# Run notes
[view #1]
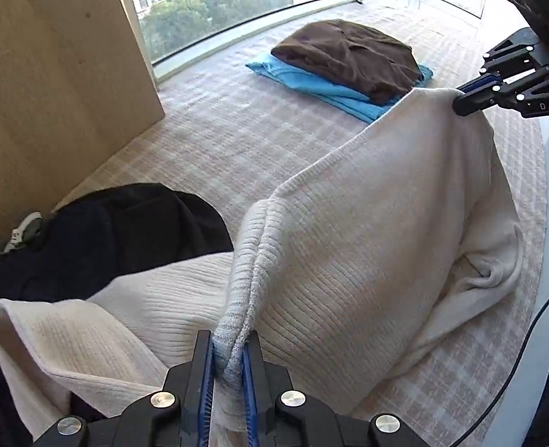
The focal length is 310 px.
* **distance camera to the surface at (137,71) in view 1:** 353 mm
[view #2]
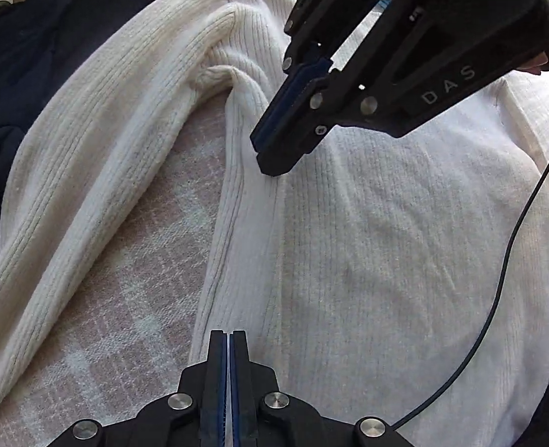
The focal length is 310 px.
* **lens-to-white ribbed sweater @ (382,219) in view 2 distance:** 196 mm
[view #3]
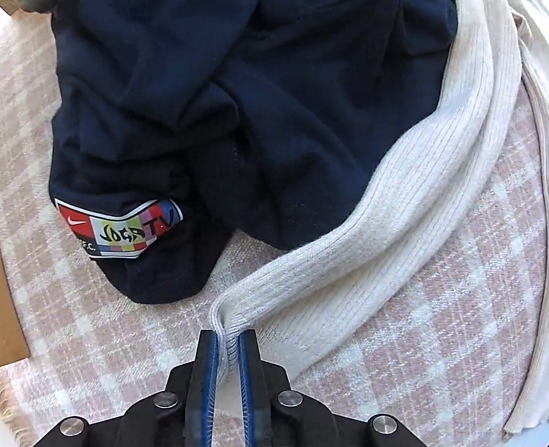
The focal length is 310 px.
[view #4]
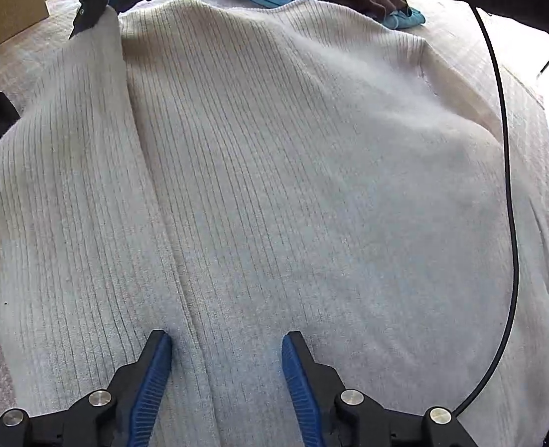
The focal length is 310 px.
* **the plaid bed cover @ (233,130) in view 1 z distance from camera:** 419 mm
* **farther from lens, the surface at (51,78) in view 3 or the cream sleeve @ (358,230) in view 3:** the surface at (51,78) in view 3
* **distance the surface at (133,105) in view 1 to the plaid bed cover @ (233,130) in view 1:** 147 mm
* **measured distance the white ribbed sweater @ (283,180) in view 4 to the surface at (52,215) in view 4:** 118 mm
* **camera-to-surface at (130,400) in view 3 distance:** 162 mm
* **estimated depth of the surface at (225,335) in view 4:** 122 mm
